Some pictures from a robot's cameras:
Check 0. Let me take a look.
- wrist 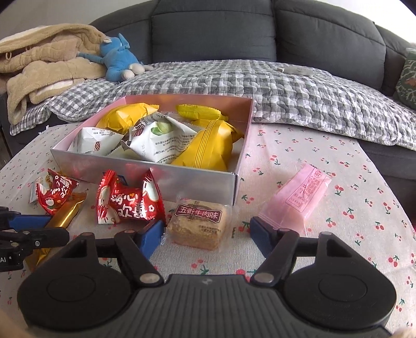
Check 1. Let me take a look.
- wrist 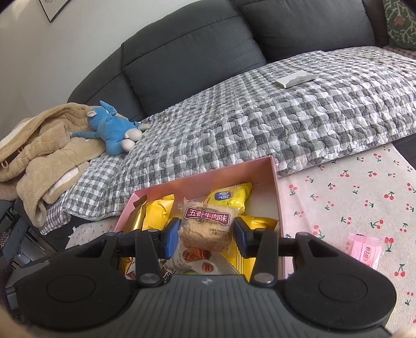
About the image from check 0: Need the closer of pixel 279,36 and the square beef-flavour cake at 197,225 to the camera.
The square beef-flavour cake at 197,225.
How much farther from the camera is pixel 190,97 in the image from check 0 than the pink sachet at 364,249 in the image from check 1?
7.4 inches.
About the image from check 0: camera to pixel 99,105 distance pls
15.0 inches.
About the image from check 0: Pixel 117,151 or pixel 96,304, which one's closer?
Pixel 96,304.
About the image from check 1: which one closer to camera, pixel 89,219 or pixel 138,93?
Pixel 89,219.
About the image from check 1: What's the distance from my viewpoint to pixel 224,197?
8.9 inches.
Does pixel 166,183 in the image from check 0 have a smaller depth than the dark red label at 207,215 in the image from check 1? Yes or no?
No.
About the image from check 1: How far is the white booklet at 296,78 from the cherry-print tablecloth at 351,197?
10.1 inches.
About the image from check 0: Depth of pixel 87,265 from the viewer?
2.2 inches.
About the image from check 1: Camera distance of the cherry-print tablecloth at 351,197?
7.4 inches.
